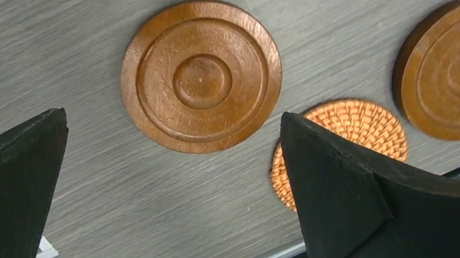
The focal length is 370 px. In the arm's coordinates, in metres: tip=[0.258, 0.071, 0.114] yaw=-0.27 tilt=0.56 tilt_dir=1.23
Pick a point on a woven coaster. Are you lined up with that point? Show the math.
Woven coaster: pixel (356, 119)
Going straight down, the gripper lands at: (168, 57)
Offset right in the image ≈ 0.139 m
Offset up in the image ≈ -0.051 m
Image right, in the arm's axes = (cos(yaw), sin(yaw)) = (cos(-0.27), sin(-0.27)) = (0.964, -0.267)
Image up, in the arm's axes = (-sin(yaw), cos(yaw)) = (0.267, 0.964)
Move = offset right × image right + offset up × image up = 0.139 × (0.964, -0.267) + (-0.051) × (0.267, 0.964) = (0.120, -0.086) m
Goal = tip + move = (0.258, 0.071) + (0.120, -0.086) = (0.378, -0.015) m
Distance to move = √(0.120² + (-0.086)²) = 0.148 m
Lined up (within 0.02 m)? 0.148 ≥ 0.02, so no
